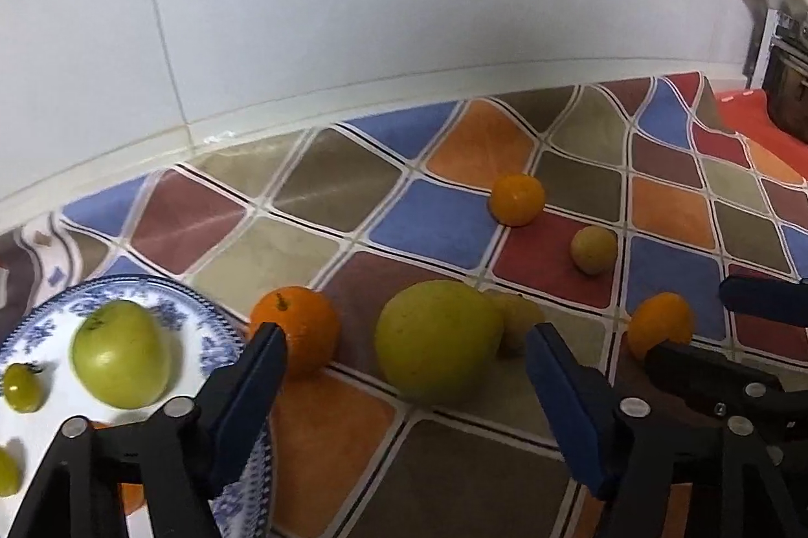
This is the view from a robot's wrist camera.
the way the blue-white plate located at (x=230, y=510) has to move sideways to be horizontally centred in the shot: right.
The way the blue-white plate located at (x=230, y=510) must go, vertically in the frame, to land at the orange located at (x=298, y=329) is up.
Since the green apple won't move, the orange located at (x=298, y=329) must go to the left in the image to meet it.
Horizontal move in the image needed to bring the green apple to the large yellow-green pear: right.
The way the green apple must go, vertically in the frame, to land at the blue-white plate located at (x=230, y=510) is down.
